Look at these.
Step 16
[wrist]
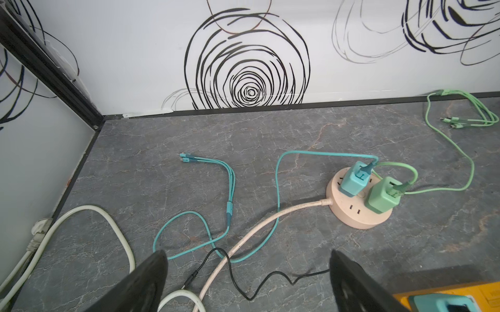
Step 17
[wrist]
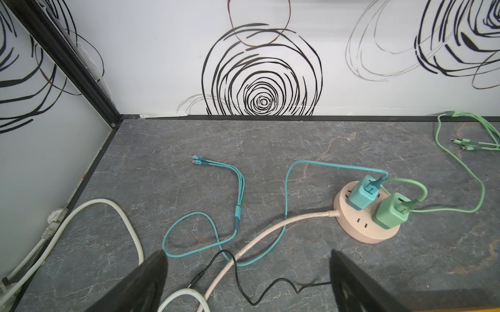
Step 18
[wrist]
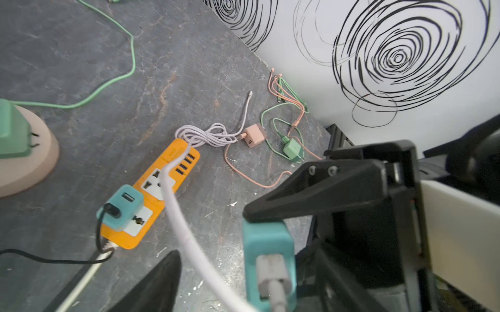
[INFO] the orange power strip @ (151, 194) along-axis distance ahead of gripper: 0.14 metres
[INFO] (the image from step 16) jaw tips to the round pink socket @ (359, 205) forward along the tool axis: 0.17 metres
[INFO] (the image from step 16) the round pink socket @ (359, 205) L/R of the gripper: Right
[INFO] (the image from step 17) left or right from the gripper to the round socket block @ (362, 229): Right
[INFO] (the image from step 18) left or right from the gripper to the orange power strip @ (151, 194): Left
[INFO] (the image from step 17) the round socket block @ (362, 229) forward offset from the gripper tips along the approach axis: 0.15 metres
